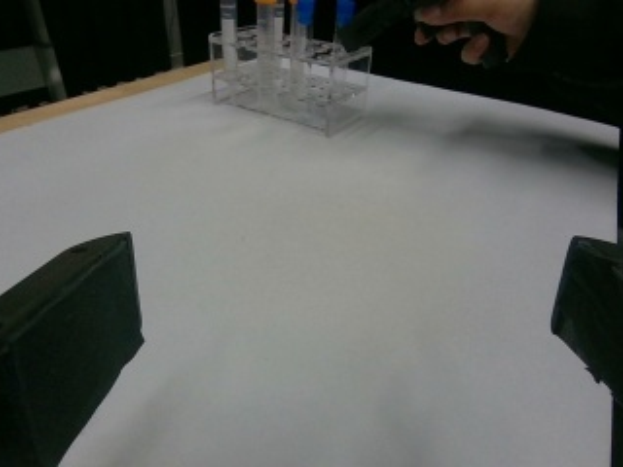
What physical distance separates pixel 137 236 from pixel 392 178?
0.207m

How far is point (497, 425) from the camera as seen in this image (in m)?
0.180

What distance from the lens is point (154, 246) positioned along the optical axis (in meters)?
0.267

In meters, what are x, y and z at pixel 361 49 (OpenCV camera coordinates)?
(0.049, -0.183, 0.421)

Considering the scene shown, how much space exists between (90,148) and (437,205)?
304mm

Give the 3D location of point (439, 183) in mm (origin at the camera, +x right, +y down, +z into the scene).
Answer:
(107, -42, 355)

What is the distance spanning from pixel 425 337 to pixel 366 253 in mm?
71

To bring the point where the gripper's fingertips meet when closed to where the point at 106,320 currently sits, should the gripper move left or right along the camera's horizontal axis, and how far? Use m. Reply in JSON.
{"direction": "left", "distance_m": 0.046}

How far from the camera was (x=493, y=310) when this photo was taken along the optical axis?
0.237 meters

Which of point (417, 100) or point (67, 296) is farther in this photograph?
point (417, 100)

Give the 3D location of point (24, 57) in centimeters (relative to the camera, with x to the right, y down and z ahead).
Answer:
(-106.5, -65.4, 154.2)

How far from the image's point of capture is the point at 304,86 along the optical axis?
432 millimetres

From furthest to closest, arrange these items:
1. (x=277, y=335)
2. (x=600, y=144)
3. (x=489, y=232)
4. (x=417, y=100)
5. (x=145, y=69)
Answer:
(x=145, y=69) > (x=417, y=100) > (x=600, y=144) > (x=489, y=232) > (x=277, y=335)

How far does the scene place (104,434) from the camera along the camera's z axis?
0.167 meters

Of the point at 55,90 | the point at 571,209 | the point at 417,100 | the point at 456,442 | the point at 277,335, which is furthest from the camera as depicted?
the point at 55,90

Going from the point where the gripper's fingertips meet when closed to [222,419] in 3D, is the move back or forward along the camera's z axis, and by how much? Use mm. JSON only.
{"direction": "forward", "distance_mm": 61}

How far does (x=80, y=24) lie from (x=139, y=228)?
7.424ft

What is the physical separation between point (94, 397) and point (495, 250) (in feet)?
0.869

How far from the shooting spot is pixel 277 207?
31.2 cm

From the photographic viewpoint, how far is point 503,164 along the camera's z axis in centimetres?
39.2

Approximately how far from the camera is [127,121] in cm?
42.9

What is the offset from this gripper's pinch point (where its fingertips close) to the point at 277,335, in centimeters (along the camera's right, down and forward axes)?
(-2.5, 4.4, 10.0)

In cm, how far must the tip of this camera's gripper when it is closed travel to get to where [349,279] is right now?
14.0

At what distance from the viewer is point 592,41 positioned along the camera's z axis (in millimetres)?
368

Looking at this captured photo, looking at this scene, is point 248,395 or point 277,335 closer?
point 248,395

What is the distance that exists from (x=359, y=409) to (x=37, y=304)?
0.151 metres
